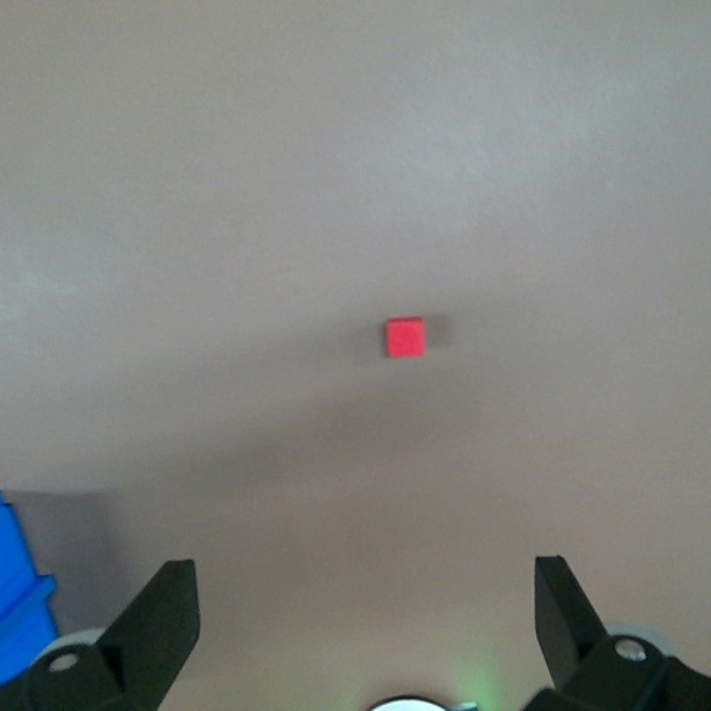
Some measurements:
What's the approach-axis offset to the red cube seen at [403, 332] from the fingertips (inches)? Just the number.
17.0
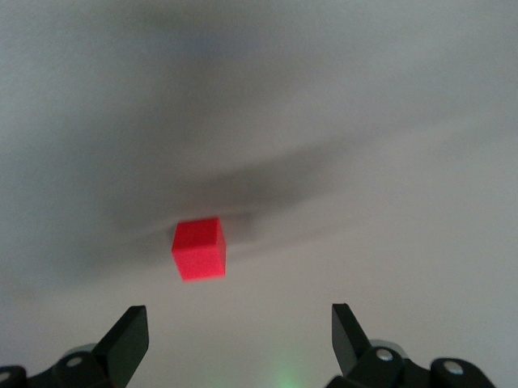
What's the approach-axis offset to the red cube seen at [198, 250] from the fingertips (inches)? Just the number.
3.1
